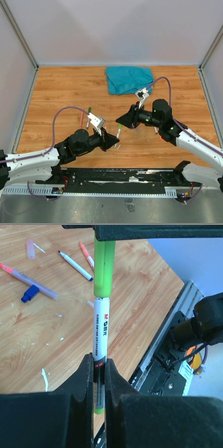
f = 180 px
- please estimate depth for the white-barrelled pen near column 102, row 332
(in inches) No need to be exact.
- 5 in
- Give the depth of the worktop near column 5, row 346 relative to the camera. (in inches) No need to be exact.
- 9 in
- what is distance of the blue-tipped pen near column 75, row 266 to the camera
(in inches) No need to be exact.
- 14 in
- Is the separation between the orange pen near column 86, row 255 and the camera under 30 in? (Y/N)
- Y
